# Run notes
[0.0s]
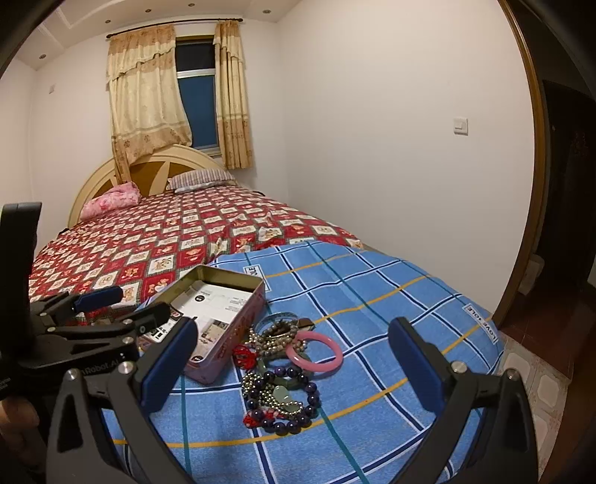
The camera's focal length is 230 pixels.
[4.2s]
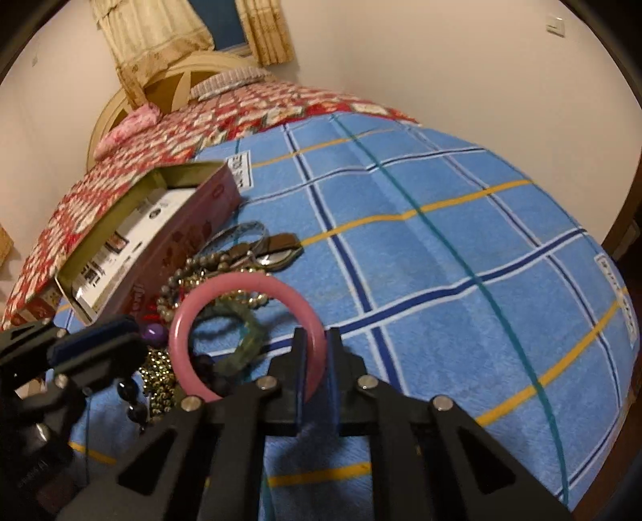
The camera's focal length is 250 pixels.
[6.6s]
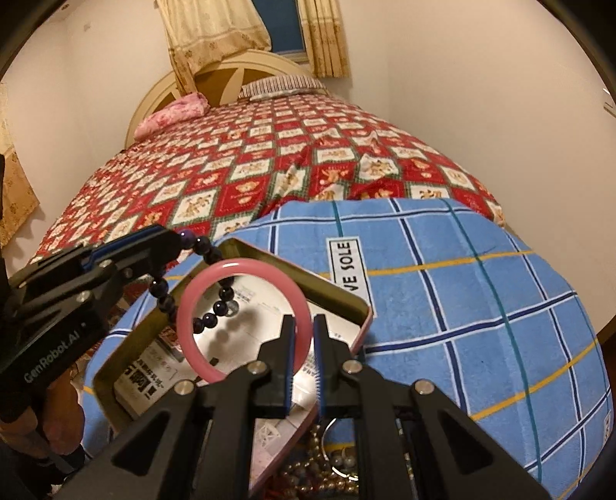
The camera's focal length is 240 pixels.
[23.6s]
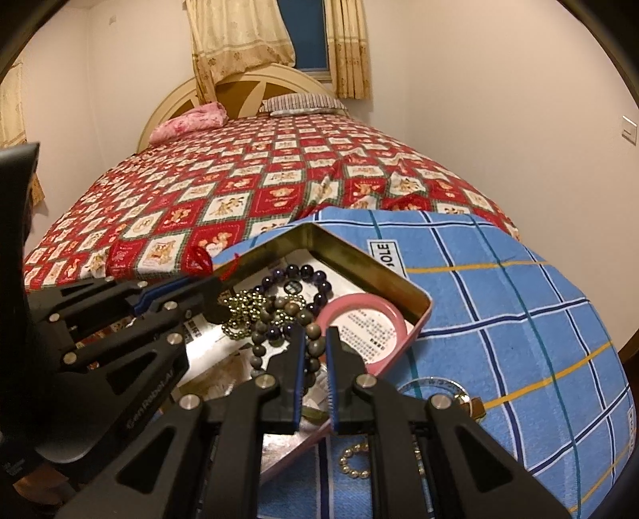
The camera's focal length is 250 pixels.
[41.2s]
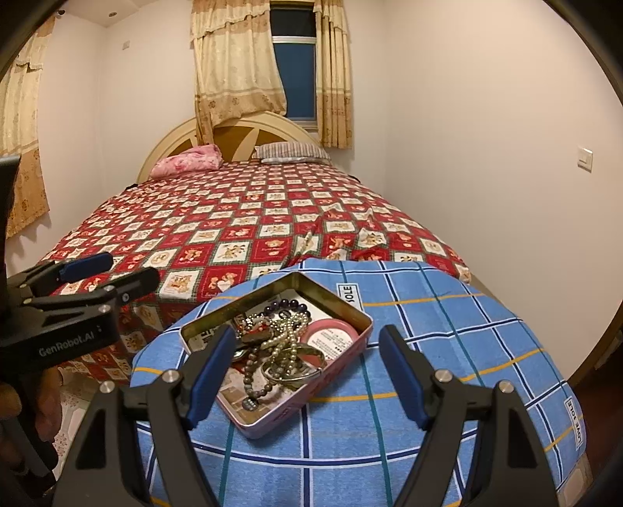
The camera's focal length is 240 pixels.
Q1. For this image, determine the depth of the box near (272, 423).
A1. 19.4 centimeters.

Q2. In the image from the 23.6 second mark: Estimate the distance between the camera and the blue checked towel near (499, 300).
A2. The blue checked towel near (499, 300) sits about 21.0 centimeters away.

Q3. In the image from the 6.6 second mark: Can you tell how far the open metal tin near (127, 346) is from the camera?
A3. Its depth is about 15.6 centimeters.

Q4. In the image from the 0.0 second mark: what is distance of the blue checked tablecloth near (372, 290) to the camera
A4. 40.2 centimeters from the camera.

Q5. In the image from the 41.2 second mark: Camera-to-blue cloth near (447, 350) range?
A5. About 27.8 centimeters.

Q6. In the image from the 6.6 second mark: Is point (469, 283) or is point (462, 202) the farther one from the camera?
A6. Looks like point (462, 202).

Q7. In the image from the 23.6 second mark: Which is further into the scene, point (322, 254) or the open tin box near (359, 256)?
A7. The farther one is point (322, 254).

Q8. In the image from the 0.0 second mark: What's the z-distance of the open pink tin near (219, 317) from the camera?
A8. 36.4 centimeters, roughly.

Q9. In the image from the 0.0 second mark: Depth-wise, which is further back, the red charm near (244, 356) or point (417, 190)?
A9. Point (417, 190) is farther.

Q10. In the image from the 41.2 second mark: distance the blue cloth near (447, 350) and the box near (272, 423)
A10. approx 25.0 centimeters

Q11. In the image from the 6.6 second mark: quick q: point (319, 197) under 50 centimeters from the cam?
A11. Yes.

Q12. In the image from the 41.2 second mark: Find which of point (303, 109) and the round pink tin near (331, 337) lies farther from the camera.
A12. Looks like point (303, 109).

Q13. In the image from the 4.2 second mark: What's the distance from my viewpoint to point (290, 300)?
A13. The depth is 12.9 centimeters.

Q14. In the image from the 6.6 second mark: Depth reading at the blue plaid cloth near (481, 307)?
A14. 17.9 centimeters from the camera.

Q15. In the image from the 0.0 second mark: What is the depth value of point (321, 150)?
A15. Depth: 191.2 centimeters.

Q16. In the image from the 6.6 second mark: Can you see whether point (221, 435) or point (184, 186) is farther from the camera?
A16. The more distant is point (184, 186).

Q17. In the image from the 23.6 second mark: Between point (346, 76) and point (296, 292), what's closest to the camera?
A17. The nearer one is point (296, 292).

